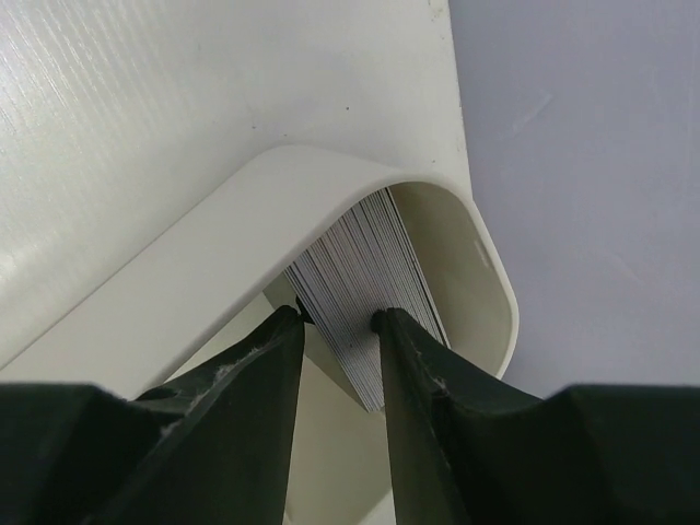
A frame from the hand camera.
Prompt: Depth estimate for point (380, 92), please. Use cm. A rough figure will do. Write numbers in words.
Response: nineteen centimetres

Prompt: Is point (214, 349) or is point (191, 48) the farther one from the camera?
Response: point (214, 349)

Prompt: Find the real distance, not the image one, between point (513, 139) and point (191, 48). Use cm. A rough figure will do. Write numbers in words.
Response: eighteen centimetres

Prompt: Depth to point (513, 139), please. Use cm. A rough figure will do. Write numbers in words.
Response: twenty-four centimetres

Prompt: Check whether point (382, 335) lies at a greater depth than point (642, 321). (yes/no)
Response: no

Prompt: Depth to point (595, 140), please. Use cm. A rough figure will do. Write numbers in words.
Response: twenty centimetres

